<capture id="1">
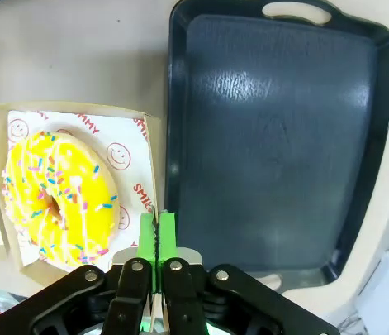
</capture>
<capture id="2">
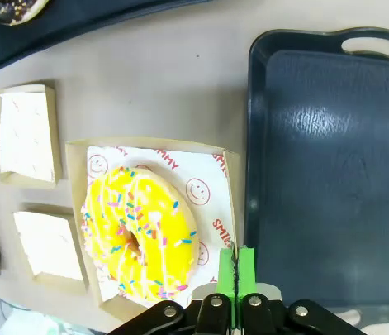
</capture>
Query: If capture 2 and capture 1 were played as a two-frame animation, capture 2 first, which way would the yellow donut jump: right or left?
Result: left
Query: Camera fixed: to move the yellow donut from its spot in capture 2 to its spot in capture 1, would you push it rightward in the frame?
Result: no
